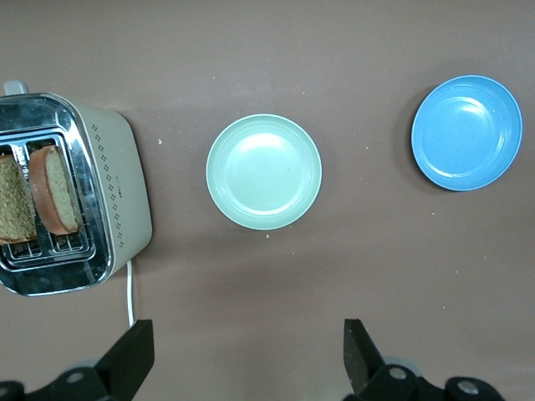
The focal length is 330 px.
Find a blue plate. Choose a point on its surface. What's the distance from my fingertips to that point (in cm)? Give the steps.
Where the fingertips would meet: pixel (249, 326), depth ≈ 16.4 cm
Blue plate: pixel (466, 127), depth ≈ 57.1 cm
Ahead = object depth - fingertip depth = 57.1 - 16.4 = 40.7 cm
Right of the fingertips ≈ 36.0 cm
Down from the fingertips ≈ -19.9 cm
Total distance = sqrt(ahead^2 + right^2 + down^2) = sqrt(40.7^2 + 36.0^2 + (-19.9)^2) = 57.9 cm
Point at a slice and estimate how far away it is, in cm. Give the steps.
Location: (56, 205)
Edge pixels: (39, 150), (65, 233)
Size in the image = sqrt((65 - 39)^2 + (233 - 150)^2) = 87 px
Real size ≈ 9.7 cm
Distance from the camera = focal length * real size / size in the image = 330 * 9.7 / 87 = 36.8 cm
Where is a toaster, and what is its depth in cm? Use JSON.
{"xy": [94, 137], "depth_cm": 40.8}
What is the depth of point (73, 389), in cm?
9.7
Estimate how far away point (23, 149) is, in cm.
38.1
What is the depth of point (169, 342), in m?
0.623
